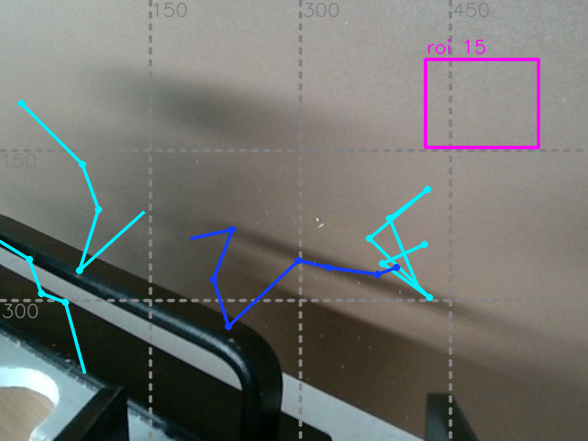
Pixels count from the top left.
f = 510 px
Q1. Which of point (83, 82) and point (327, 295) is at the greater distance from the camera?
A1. Point (83, 82).

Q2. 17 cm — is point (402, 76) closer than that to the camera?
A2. No.

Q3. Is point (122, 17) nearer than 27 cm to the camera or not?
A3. No.

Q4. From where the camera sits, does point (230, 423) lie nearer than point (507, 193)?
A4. Yes.

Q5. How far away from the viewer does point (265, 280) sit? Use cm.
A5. 32.6 cm.

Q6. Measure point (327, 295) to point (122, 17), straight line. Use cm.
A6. 23.1 cm.

